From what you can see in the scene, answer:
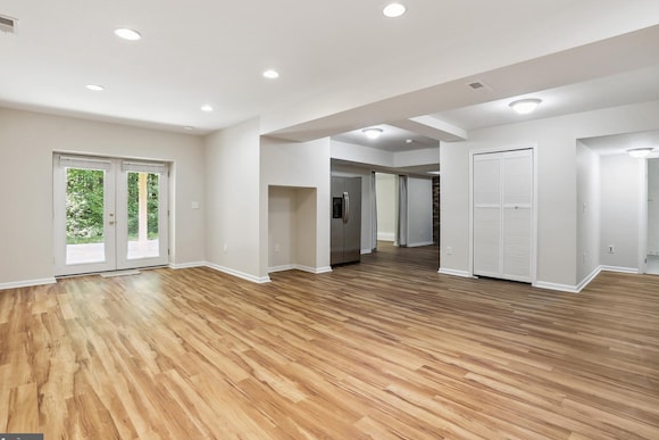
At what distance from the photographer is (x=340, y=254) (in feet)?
23.6

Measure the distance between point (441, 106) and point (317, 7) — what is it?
1.83 m

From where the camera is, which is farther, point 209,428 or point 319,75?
point 319,75

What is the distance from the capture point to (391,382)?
2.40 m

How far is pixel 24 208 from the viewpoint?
5.10 m

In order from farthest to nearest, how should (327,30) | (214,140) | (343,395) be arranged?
(214,140)
(327,30)
(343,395)

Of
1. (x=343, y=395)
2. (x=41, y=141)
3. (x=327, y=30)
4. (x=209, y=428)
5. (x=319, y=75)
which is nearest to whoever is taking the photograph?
(x=209, y=428)

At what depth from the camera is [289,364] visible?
8.78ft

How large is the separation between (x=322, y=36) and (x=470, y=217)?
4266 millimetres

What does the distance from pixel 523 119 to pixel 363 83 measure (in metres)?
3.12

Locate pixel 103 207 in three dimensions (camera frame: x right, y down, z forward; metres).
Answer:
(-3.99, -0.22, 6.03)

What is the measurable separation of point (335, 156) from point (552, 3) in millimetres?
5303

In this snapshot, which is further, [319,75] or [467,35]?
[319,75]

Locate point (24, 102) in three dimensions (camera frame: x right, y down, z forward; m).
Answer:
(-4.23, -1.62, 4.70)

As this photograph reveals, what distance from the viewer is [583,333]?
131 inches

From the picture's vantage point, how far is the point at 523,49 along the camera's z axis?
2.56 meters

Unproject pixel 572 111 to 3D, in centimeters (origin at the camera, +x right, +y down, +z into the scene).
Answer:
(343, -153, 482)

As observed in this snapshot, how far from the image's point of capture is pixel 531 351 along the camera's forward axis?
291 centimetres

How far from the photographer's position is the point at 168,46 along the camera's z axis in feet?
9.94

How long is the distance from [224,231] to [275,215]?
99 centimetres

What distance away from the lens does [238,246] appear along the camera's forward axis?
19.7ft

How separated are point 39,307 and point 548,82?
5.96m

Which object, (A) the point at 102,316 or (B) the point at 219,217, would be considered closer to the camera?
(A) the point at 102,316
